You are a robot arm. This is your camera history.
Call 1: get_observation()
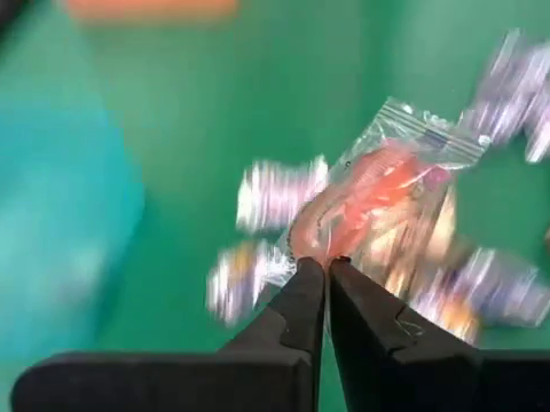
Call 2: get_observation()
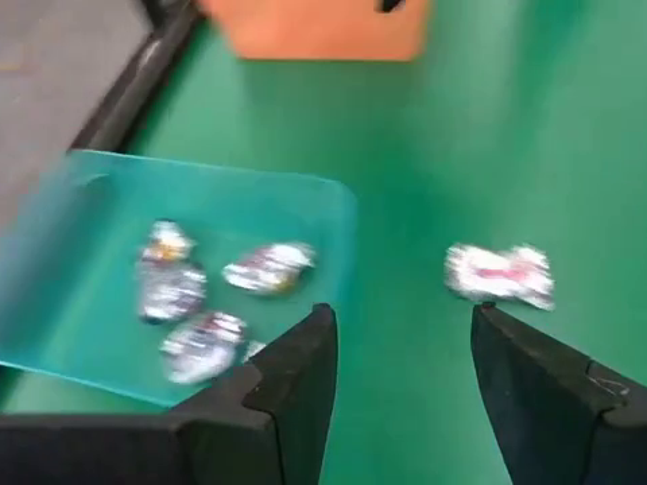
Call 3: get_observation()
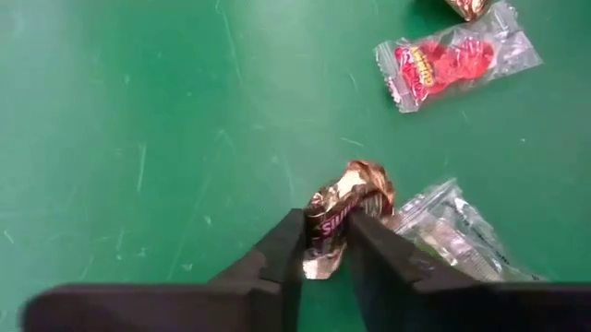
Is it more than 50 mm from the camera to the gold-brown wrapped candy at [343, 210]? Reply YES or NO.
YES
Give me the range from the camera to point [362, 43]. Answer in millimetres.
about 150 mm
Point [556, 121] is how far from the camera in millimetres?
about 138 mm
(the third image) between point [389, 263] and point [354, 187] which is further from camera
point [354, 187]
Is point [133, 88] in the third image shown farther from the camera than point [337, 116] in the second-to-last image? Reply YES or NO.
NO
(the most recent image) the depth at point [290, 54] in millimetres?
about 146 mm
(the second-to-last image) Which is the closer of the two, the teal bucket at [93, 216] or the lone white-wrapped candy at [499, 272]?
the lone white-wrapped candy
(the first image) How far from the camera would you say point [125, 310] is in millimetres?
about 203 mm
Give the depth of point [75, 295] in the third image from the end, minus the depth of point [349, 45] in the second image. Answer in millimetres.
-175 mm
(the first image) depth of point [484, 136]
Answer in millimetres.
about 224 mm
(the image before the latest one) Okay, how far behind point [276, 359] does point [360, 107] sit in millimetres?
about 266 mm
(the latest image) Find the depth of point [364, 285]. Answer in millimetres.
about 83 mm
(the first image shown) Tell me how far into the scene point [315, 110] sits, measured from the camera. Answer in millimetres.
about 263 mm
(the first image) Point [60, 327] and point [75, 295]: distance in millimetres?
about 16 mm
